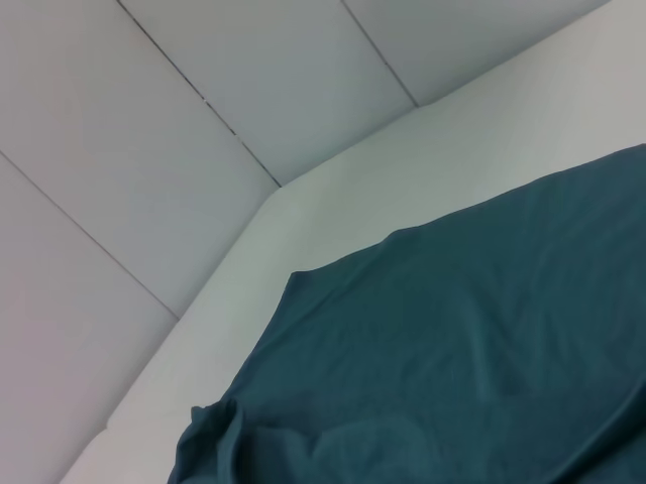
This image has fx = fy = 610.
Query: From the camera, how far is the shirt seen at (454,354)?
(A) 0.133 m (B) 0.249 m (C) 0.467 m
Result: (C)
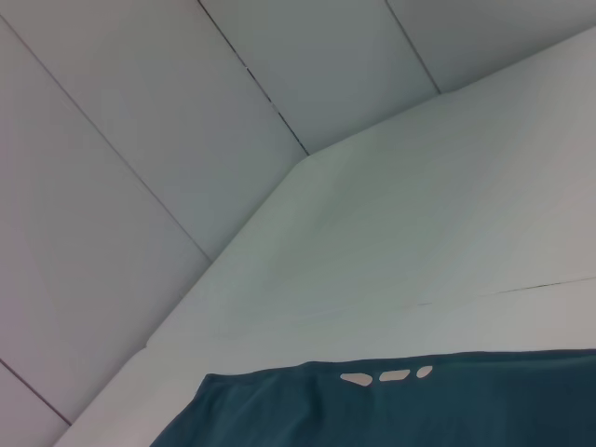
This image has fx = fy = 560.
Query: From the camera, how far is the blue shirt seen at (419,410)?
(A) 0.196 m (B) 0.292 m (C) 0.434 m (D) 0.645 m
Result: (C)
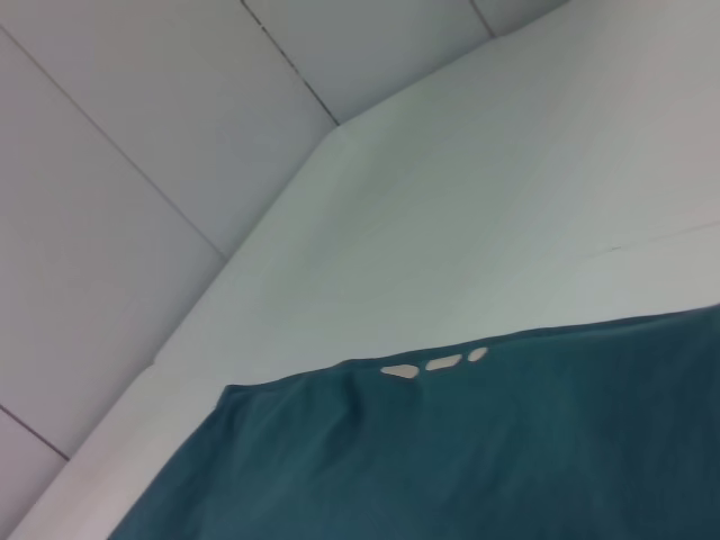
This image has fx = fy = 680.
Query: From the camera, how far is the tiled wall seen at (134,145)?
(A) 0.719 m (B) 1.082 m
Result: (B)
